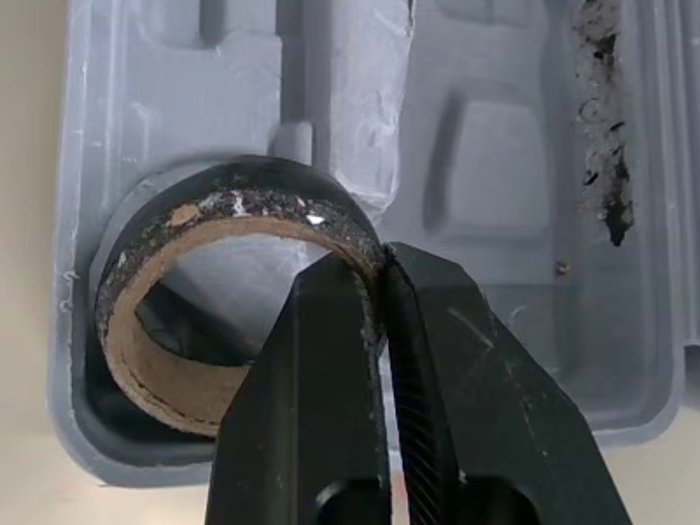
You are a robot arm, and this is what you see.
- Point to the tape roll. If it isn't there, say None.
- 238,195
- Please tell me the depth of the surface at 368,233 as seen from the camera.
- 9.8 centimeters.
